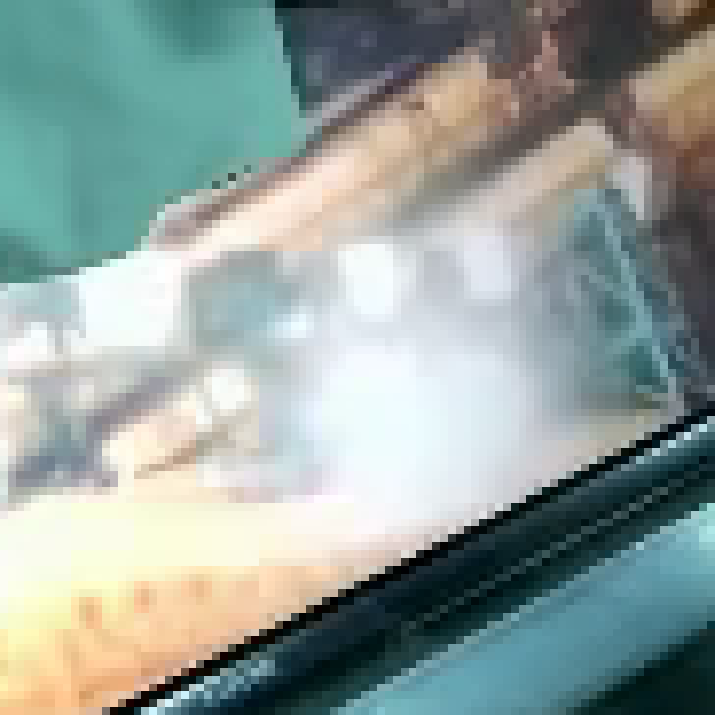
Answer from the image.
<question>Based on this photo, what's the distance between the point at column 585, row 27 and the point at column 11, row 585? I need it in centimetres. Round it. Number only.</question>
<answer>30</answer>
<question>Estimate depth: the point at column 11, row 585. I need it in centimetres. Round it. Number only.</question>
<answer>53</answer>
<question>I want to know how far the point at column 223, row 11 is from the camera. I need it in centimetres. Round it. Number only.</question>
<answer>58</answer>
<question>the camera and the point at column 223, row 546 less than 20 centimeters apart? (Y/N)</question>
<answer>N</answer>
